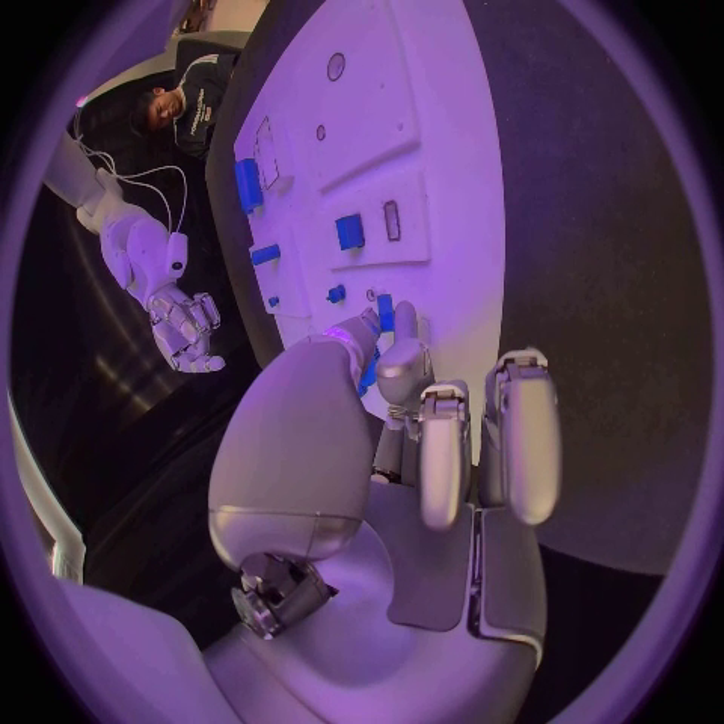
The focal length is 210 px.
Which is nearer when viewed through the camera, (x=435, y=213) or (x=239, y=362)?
(x=435, y=213)

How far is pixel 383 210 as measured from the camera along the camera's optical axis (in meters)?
0.14

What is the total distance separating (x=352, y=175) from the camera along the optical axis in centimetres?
14.8

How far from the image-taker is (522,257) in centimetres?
10.1

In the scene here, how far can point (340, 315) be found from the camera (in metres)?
0.24

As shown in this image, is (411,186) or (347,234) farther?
(347,234)

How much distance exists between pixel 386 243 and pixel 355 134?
0.08m

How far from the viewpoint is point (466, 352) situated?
0.16 meters

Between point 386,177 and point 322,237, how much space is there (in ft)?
0.31

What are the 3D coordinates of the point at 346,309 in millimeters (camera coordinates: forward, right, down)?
(232, -23, -49)

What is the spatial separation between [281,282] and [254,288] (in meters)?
0.18

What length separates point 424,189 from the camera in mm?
121

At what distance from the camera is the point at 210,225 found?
2.409 feet

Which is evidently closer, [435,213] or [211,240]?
[435,213]

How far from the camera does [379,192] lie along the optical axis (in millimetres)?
137

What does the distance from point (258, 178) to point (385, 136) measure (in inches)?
8.36

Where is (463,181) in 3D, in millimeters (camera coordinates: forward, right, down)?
(104, 64, -95)
